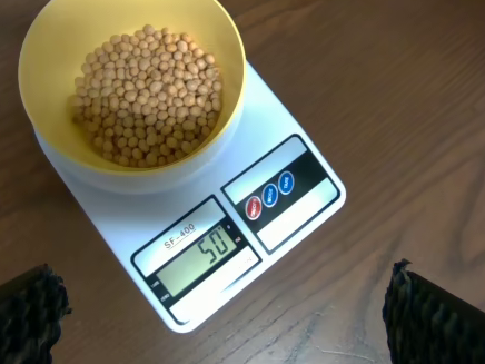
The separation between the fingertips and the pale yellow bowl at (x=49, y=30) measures 17 centimeters.
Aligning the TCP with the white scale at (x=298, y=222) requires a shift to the right.
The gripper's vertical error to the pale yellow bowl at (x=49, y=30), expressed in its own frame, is 5 centimeters up.
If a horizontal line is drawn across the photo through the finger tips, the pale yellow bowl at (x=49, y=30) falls above it.
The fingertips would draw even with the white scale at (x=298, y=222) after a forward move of 13 centimeters.
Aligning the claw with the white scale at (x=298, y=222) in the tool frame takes 5 centimeters right and 7 centimeters down.
